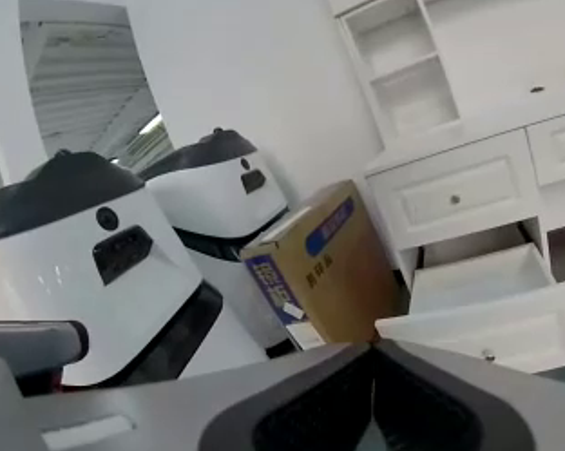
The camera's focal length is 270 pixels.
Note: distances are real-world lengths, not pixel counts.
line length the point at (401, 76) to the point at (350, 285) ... 842mm
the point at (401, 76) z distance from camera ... 924mm
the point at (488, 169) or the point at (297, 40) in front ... the point at (488, 169)
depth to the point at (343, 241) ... 980mm
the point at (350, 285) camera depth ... 950mm
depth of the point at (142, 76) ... 3294mm
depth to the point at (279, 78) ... 1237mm
